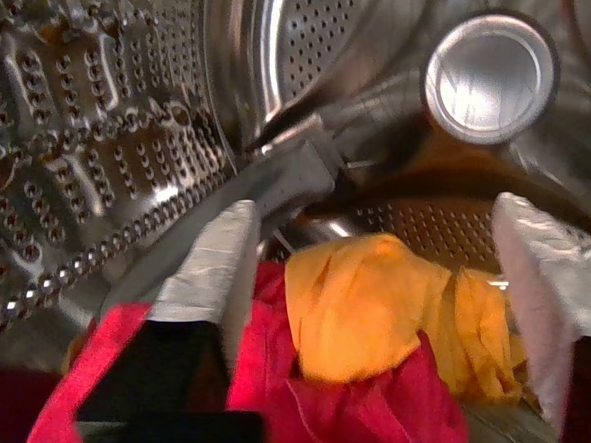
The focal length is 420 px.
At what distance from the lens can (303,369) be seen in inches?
10.75

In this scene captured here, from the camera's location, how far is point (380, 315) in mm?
275

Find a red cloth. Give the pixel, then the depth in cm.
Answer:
(346,405), 25.3 cm

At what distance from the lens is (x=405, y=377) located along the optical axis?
0.890ft

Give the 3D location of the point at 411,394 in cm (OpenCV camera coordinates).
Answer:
(7.6, 11.3, 26.4)

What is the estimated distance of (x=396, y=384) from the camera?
26.8 cm

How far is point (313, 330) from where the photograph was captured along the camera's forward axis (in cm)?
27.4

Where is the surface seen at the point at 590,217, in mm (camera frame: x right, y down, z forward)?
(305, -4, 398)

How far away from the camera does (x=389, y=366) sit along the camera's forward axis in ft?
0.890

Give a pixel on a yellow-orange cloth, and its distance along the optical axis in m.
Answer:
(353, 308), 0.275 m

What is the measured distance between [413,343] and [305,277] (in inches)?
3.48

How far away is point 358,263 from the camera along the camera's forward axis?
0.284m

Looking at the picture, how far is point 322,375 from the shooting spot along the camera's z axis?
10.57 inches
